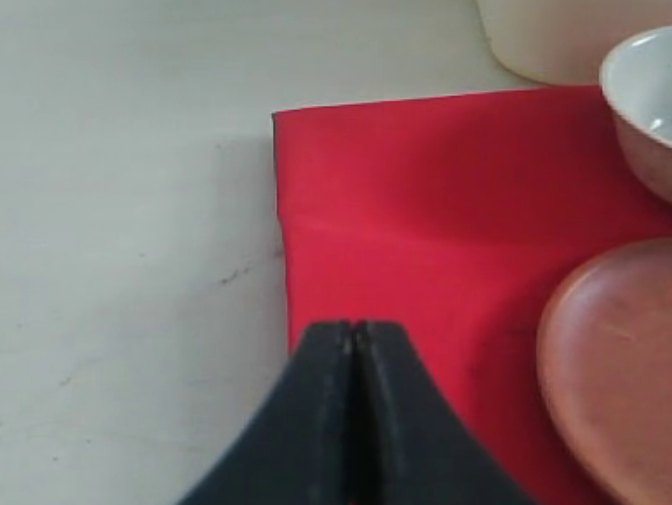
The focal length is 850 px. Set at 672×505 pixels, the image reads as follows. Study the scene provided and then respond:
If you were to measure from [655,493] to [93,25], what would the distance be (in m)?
0.45

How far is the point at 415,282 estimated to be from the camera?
361mm

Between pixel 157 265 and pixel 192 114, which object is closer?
pixel 157 265

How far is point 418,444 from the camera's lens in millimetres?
86

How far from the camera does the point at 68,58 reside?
534 mm

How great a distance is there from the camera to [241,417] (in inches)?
12.80

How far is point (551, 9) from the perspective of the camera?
0.45 metres

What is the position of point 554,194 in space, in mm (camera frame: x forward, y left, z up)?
(403, -103, 28)

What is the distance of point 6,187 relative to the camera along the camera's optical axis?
0.44m

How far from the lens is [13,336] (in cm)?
36.0

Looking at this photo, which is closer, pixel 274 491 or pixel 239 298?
pixel 274 491

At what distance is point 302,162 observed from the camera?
0.42m

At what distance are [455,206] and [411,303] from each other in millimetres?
68

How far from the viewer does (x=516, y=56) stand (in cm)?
49.1

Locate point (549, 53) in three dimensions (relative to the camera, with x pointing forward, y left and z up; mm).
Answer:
(474, -121, 112)

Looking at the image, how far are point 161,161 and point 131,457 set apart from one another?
178mm

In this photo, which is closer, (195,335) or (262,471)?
(262,471)

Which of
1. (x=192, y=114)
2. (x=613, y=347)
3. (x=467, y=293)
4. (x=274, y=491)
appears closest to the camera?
(x=274, y=491)

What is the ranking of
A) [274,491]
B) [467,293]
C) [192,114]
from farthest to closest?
[192,114] > [467,293] > [274,491]

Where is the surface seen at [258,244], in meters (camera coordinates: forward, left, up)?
(0.395, 0.036, 0.004)

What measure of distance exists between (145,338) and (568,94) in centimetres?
25.5

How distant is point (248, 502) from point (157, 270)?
31.8 cm

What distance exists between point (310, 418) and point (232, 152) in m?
0.37
